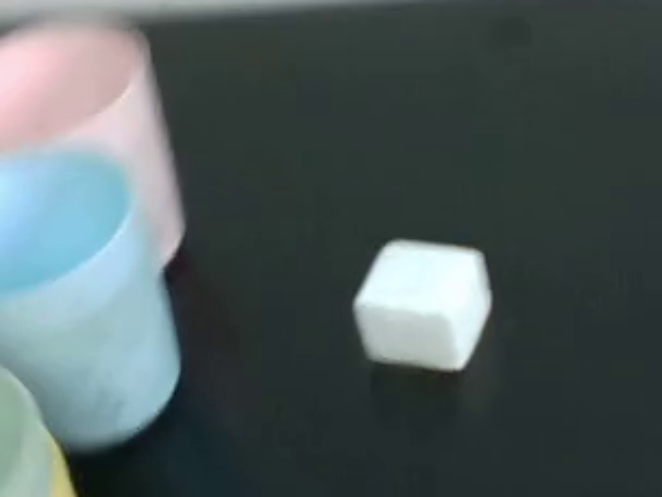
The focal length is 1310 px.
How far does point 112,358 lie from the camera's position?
0.42 meters

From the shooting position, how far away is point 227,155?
557mm

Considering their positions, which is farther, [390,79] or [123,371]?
[390,79]

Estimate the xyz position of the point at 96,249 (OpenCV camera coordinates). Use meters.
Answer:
(-0.078, 0.000, 0.436)

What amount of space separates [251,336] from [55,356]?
0.09m

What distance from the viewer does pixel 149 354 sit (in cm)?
43.6

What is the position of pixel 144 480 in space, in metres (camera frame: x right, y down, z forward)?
(-0.062, 0.077, 0.433)

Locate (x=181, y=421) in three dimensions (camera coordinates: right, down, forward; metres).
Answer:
(-0.051, 0.060, 0.449)

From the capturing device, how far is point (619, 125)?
523 millimetres

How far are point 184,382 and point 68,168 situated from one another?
0.09 m

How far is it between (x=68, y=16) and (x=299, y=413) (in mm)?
317

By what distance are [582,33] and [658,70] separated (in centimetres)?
4.3

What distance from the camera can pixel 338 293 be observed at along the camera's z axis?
483 mm

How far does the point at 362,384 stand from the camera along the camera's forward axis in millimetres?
448

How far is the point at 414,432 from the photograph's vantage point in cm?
42.8

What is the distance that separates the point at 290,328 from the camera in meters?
0.47

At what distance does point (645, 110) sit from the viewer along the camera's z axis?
0.53 meters

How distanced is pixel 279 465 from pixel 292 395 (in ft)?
0.10

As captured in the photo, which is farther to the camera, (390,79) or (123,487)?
(390,79)

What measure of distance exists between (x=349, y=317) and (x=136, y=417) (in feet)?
0.28

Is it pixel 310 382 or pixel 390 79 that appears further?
pixel 390 79
